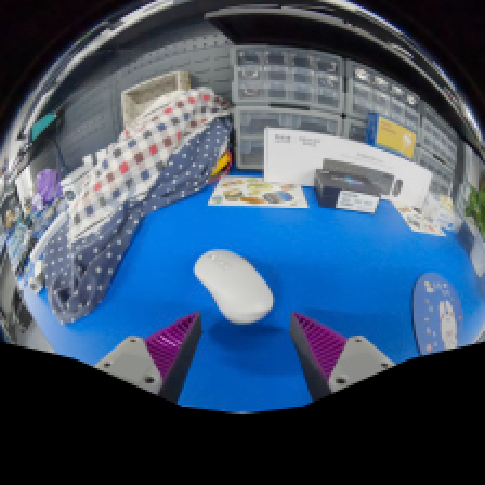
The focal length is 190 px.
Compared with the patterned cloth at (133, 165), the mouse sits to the right in the photo.
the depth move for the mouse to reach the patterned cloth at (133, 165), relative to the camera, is farther
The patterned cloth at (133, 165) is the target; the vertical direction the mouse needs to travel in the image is up.
